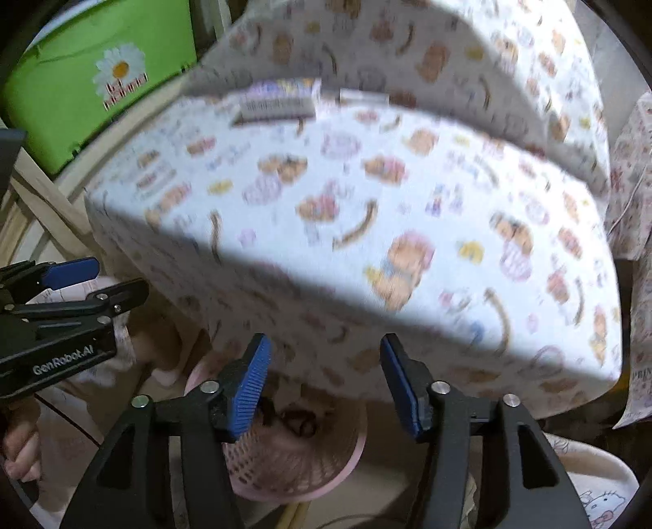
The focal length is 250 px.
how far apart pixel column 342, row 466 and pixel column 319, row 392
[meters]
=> Roughly 0.225 m.
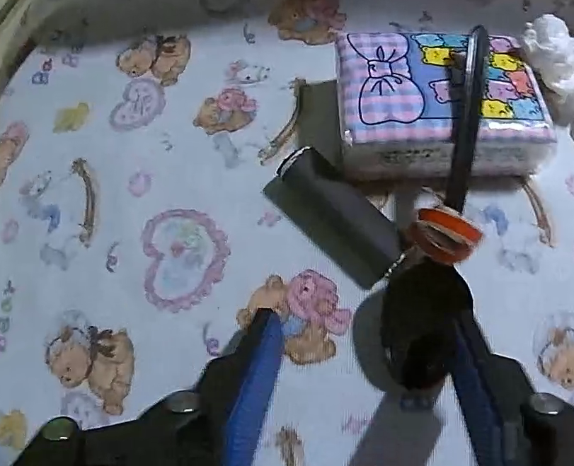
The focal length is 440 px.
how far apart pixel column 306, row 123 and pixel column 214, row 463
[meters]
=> Roughly 0.125 m.
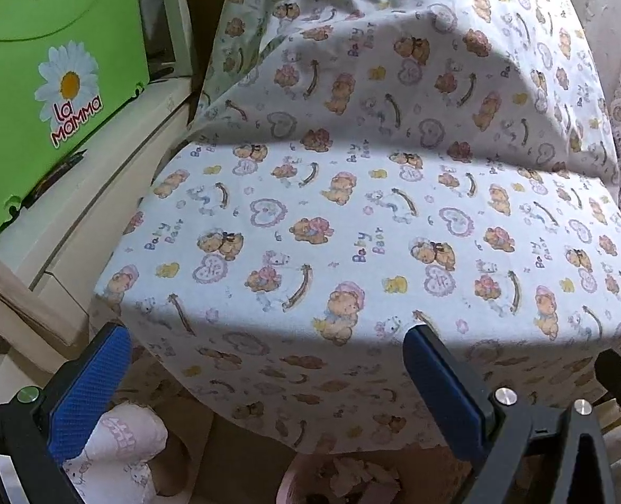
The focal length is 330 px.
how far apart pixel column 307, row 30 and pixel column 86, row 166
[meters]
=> Roughly 0.286 m.
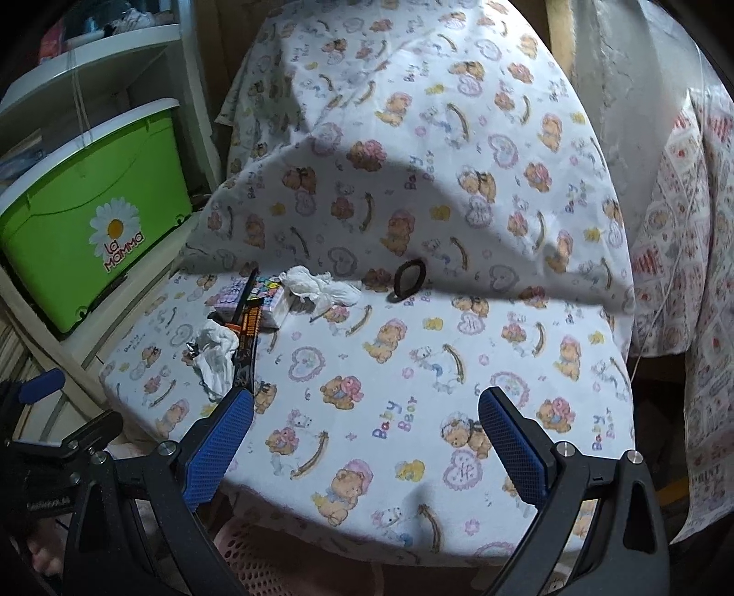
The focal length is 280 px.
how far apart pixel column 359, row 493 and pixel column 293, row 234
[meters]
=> Roughly 0.256 m.
